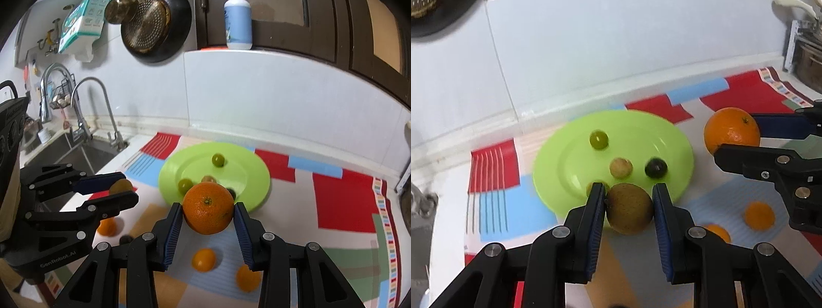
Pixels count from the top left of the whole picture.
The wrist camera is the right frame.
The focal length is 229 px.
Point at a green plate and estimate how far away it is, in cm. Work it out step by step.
Location: (668, 139)
Edge pixels: (531, 172), (691, 148)
Apparent span = √((691 − 531)² + (172 − 148)²) = 162 px
True span ≈ 22.2 cm
Distance from the camera = focal length × true span / apparent span = 229 × 22.2 / 162 = 31.4 cm
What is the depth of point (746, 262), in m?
0.063
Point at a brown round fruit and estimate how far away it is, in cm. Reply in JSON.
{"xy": [629, 208], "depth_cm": 10.6}
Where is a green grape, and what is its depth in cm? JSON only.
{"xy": [599, 140], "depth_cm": 32.5}
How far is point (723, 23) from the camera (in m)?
0.420
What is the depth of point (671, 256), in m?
0.072
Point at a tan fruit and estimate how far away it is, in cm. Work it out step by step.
Location: (621, 168)
Edge pixels: (609, 169), (633, 169)
Apparent span = 633 − 609 = 24 px
True span ≈ 2.9 cm
Distance from the camera = focal length × true span / apparent span = 229 × 2.9 / 24 = 27.7 cm
